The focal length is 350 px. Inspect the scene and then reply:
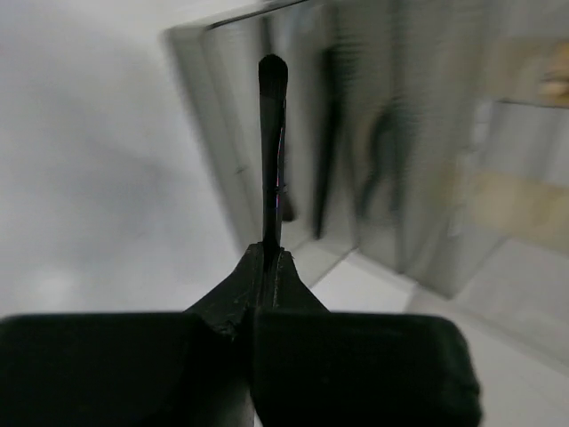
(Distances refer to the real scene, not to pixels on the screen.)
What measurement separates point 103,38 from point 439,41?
0.186 m

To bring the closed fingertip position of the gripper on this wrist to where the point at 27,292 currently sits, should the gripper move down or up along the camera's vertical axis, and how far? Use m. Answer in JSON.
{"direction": "down", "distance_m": 0.029}

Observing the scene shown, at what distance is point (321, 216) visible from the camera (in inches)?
14.92

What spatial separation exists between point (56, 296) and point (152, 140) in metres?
0.118

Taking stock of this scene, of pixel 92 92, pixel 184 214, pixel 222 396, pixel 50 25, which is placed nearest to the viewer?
pixel 222 396

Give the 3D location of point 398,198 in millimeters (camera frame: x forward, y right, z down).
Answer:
(276, 90, -14)

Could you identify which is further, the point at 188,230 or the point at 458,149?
the point at 188,230

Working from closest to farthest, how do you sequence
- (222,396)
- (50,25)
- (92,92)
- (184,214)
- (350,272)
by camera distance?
(222,396), (50,25), (92,92), (184,214), (350,272)

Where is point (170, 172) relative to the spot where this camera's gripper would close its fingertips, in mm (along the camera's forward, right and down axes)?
(100, -76, -49)

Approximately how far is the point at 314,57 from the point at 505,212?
196 millimetres

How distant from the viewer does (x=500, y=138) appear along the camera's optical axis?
0.222m

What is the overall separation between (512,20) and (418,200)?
12.4 centimetres

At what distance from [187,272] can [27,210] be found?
0.408 feet

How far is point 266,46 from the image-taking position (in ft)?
0.882

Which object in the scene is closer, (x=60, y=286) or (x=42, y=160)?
(x=42, y=160)

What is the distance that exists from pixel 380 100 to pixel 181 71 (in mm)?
135

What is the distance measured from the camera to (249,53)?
0.261 meters

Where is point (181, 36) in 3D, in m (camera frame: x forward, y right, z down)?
(0.223, -0.066, -0.116)

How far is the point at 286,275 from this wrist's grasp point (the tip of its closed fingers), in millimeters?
42

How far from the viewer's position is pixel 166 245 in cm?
26.8

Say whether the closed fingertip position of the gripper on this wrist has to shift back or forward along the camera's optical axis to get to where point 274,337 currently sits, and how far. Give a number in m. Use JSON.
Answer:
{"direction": "back", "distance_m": 0.114}

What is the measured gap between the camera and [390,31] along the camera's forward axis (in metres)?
0.204

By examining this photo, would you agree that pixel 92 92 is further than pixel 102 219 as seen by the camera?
No

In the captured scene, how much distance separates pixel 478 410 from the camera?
29mm

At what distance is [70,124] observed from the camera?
197 millimetres

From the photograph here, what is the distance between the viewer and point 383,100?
9.19 inches

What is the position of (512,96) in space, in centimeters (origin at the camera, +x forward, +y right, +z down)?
(20.3, 13.4, -7.1)
